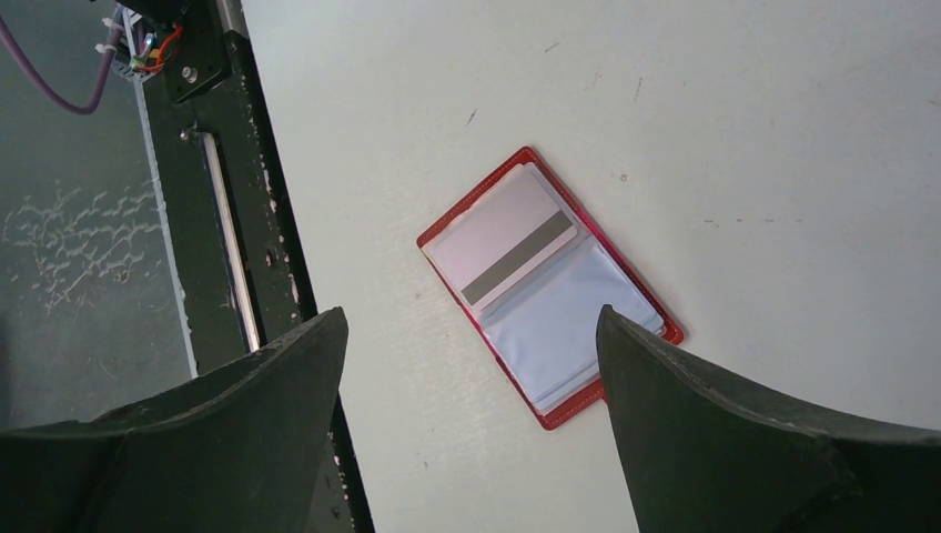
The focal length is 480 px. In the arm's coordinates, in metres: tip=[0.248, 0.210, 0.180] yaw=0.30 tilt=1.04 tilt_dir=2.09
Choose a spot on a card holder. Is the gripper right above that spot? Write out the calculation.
Card holder: at (548, 289)
Where the gripper would land: (559, 319)
Offset right in the picture ≈ -0.007 m
Offset up in the picture ≈ 0.019 m
Picture right, in the arm's axes = (cos(yaw), sin(yaw)) = (cos(0.30), sin(0.30)) = (0.955, 0.296)
Picture up, in the arm's axes = (-sin(yaw), cos(yaw)) = (-0.296, 0.955)
Move = offset right × picture right + offset up × picture up = -0.007 × (0.955, 0.296) + 0.019 × (-0.296, 0.955) = (-0.012, 0.016) m
New position = tip + move = (0.248, 0.210) + (-0.012, 0.016) = (0.236, 0.226) m
Length of the move = √((-0.012)² + 0.016²) = 0.02000 m
Lined up (within 0.02 m)? 0.02000 ≥ 0.02, so no
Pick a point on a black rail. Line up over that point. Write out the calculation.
Black rail: at (212, 167)
Where the gripper would land: (559, 319)
Offset right in the picture ≈ -0.309 m
Offset up in the picture ≈ 0.137 m
Picture right, in the arm's axes = (cos(yaw), sin(yaw)) = (cos(0.30), sin(0.30)) = (0.955, 0.296)
Picture up, in the arm's axes = (-sin(yaw), cos(yaw)) = (-0.296, 0.955)
Move = offset right × picture right + offset up × picture up = -0.309 × (0.955, 0.296) + 0.137 × (-0.296, 0.955) = (-0.336, 0.039) m
New position = tip + move = (0.248, 0.210) + (-0.336, 0.039) = (-0.088, 0.249) m
Length of the move = √((-0.336)² + 0.039²) = 0.338 m
Already lined up (within 0.02 m)? 0.338 ≥ 0.02, so no
